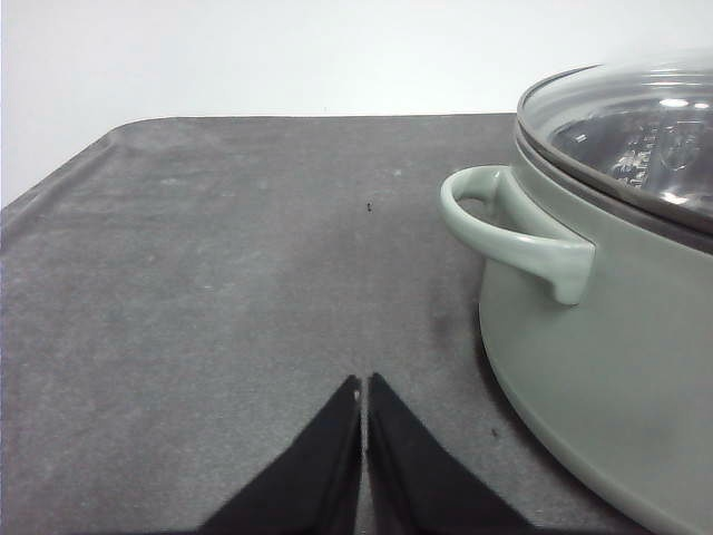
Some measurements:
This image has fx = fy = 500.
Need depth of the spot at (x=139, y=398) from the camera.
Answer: 11.0 inches
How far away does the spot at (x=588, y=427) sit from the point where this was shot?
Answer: 7.6 inches
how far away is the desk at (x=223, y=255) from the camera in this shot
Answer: 16.0 inches
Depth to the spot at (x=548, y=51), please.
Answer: 26.1 inches
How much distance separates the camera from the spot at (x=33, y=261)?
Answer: 15.9 inches
